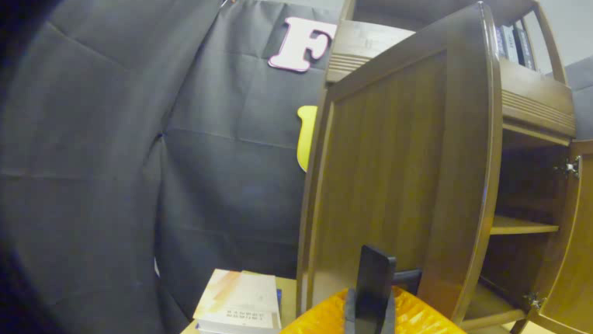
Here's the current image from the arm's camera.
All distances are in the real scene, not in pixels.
* **d(point x=456, y=49, point x=493, y=122):** 7.2 cm
* **closer to viewer point x=456, y=49 vs point x=293, y=133:** Point x=456, y=49
* **range to point x=525, y=254:** 41.4 cm
* **point x=493, y=122 range from camera:** 9.9 cm
